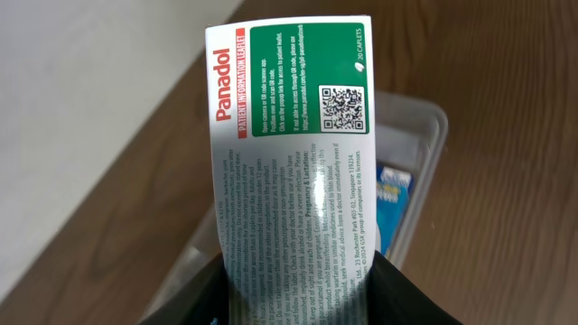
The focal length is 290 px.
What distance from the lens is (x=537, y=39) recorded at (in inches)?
13.02

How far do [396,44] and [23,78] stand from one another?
0.445 m

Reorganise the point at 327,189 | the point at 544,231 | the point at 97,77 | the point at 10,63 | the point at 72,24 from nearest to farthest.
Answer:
1. the point at 327,189
2. the point at 544,231
3. the point at 10,63
4. the point at 72,24
5. the point at 97,77

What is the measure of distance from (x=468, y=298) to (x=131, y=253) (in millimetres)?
347

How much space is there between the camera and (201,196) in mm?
355

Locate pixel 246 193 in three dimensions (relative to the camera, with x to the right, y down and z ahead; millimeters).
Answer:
(-13, 8, 82)

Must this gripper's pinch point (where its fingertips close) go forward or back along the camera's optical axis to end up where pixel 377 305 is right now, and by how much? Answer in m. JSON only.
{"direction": "back", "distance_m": 0.018}

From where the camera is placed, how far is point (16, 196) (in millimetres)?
345

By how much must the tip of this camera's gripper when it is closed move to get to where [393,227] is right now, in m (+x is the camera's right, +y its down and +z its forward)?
(0.088, 0.021, 0.154)

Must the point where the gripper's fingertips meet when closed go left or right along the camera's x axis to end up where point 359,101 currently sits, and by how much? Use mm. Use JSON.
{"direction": "right", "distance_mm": 20}

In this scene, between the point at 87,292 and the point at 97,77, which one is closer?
the point at 87,292

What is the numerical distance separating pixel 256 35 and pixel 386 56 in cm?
34.2

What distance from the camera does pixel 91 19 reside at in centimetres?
35.7

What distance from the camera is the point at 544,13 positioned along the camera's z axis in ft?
1.131

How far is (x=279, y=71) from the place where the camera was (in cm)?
8.4

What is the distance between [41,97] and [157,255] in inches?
8.97

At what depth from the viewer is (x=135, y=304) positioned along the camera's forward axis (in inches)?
12.13

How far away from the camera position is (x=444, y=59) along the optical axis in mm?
354

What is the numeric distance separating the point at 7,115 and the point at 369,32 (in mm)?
408

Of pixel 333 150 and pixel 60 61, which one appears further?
pixel 60 61

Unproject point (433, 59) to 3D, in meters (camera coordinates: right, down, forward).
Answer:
(0.175, -0.128, 0.358)

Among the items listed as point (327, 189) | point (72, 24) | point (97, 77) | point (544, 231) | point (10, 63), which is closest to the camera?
point (327, 189)

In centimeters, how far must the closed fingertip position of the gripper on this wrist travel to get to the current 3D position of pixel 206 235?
25.4

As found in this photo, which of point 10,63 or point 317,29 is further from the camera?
point 10,63

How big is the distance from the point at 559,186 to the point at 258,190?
11.56 inches

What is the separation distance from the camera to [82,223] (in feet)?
1.274

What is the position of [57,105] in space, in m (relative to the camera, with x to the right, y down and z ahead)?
(-0.285, -0.071, 0.353)
